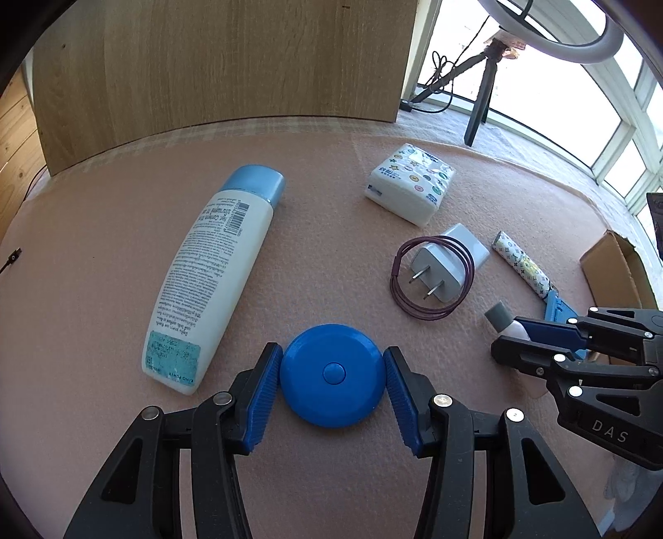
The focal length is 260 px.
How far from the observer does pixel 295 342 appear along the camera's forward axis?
0.377ft

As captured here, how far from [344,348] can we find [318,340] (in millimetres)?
13

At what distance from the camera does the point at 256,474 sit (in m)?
0.093

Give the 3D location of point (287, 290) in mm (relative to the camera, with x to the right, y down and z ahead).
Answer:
(-26, 5, 144)

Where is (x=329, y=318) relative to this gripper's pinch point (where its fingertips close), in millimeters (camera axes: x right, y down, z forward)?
(-2, -15, 8)

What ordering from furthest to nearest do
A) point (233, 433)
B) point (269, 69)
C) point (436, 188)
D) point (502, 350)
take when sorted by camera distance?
point (269, 69), point (436, 188), point (502, 350), point (233, 433)

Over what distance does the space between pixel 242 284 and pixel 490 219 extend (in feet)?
0.722

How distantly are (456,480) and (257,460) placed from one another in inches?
3.67

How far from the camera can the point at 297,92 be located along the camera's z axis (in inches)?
9.20

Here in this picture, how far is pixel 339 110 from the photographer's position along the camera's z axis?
0.853 feet

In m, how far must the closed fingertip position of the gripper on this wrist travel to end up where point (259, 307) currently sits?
0.046

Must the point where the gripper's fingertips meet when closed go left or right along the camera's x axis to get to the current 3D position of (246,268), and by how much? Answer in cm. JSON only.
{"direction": "left", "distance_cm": 4.5}

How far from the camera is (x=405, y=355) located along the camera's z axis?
0.434 feet

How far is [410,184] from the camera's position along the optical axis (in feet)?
0.537

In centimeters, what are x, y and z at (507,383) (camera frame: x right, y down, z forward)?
(11.4, 6.6, 12.8)

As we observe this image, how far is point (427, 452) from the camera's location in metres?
0.062

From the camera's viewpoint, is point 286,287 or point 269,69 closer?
point 286,287

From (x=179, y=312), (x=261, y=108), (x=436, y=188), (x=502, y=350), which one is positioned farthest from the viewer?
(x=261, y=108)

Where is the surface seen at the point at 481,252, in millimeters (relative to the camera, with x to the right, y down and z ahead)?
(99, -20, 148)

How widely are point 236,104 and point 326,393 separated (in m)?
0.306

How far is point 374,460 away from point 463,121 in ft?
1.653

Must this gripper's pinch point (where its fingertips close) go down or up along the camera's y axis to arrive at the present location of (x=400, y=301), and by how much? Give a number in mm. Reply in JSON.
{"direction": "up", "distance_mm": 24}

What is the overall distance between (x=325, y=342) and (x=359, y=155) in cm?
18.6

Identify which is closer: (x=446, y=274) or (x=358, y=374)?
(x=358, y=374)

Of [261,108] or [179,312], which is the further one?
[261,108]

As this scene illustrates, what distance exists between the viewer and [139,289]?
0.130m

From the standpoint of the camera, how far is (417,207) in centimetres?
16.7
